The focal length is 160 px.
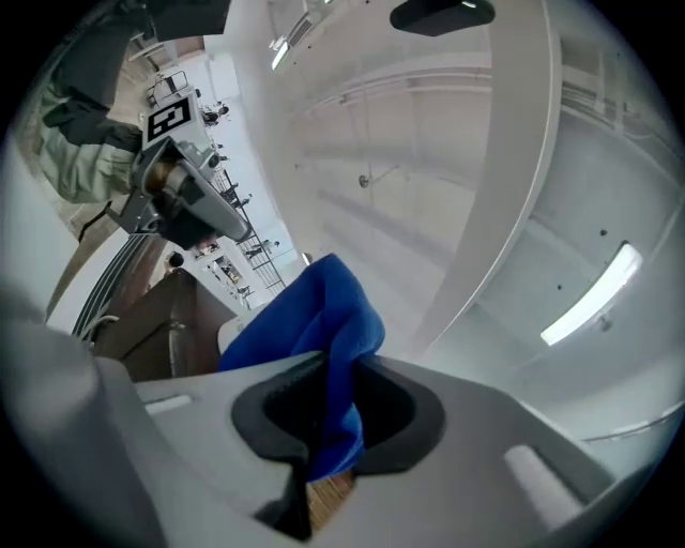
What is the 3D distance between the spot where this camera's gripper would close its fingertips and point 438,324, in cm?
145.8

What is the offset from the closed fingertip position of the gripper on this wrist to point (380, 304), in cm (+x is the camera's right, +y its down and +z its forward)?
(105.9, 86.5, 430.6)

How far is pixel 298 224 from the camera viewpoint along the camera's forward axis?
5.355 metres

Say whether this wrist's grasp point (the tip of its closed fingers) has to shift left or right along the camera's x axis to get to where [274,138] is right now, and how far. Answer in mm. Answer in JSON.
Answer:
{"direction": "left", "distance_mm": 1944}

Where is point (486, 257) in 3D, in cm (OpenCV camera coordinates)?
(71.4, -7.2, 64.8)

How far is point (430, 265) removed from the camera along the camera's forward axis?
2653 mm

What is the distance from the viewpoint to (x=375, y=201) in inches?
117.48

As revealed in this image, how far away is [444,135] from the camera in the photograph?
1474mm

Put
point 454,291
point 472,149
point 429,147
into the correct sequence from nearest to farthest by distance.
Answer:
point 454,291 < point 472,149 < point 429,147

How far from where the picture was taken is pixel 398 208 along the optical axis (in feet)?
8.691

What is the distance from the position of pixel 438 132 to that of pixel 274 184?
450.9cm

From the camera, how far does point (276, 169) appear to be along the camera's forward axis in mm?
4173

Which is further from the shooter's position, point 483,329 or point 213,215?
point 483,329

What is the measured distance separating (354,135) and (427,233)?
2270 millimetres

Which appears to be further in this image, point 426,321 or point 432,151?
point 432,151

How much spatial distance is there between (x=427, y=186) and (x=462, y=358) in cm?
277.4

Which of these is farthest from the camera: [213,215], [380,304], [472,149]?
[380,304]

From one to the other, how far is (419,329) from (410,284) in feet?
5.972

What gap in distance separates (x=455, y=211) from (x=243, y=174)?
216.61 inches

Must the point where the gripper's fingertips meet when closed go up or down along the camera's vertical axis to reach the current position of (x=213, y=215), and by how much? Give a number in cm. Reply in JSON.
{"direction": "up", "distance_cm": 10.8}

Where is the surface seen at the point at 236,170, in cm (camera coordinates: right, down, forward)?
(-320.9, -303.8, 386.5)

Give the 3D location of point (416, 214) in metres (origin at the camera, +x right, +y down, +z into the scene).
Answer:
(1.212, -0.939, 2.435)

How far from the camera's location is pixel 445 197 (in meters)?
1.925

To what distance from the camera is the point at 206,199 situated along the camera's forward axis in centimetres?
12.0

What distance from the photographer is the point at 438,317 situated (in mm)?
1197

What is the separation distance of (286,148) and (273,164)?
604 mm

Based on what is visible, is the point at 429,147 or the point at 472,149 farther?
the point at 429,147
